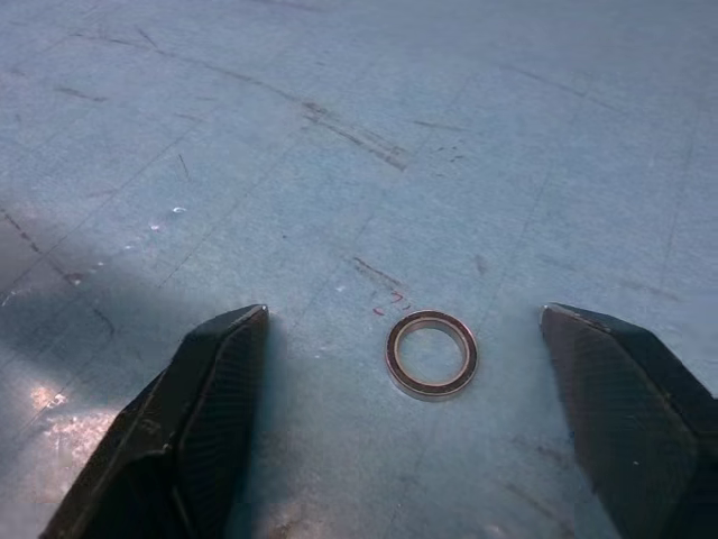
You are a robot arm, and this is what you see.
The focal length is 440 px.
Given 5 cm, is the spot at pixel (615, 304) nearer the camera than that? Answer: No.
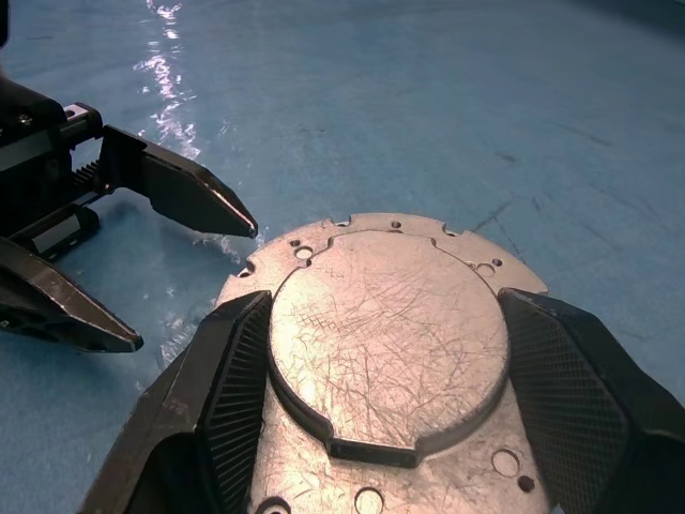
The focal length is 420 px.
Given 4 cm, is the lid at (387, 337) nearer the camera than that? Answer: No.
